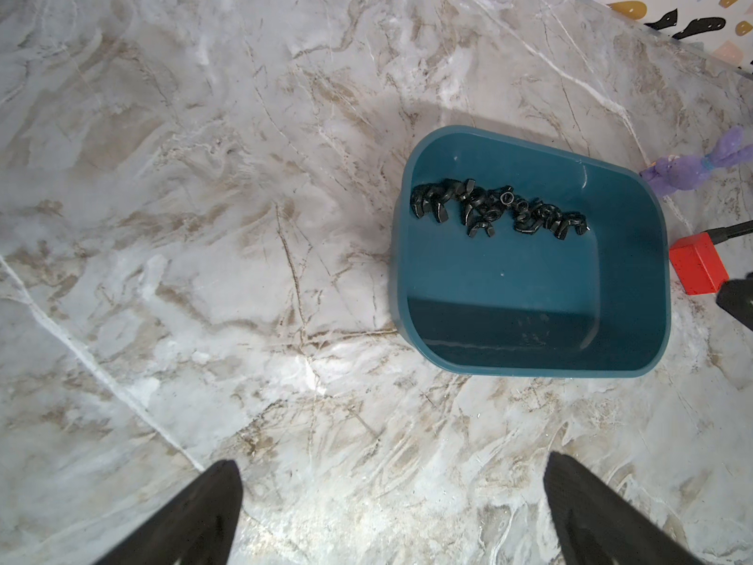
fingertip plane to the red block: 25.8 cm
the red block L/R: Right
